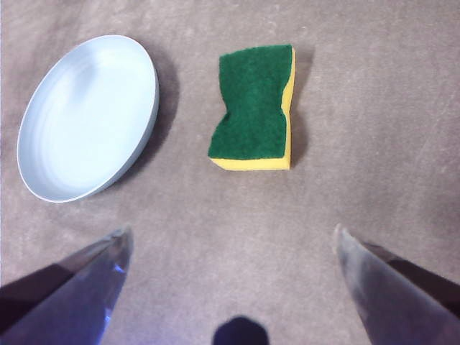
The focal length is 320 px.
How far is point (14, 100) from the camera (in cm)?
47.3
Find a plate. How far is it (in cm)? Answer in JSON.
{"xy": [88, 120], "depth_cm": 38.2}
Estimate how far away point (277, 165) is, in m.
0.261
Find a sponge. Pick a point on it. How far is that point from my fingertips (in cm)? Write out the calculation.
Where the fingertips would meet: at (235, 234), depth ≈ 13.4 cm
Sponge: at (251, 138), depth ≈ 25.8 cm
Ahead = object depth − fingertip depth = 25.8 − 13.4 = 12.4 cm
Right of the fingertips ≈ 1.3 cm
Down from the fingertips ≈ -5.2 cm
Distance = √(ahead² + right² + down²) = √(12.4² + 1.3² + (-5.2)²) = 13.5 cm
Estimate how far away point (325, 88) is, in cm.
28.1
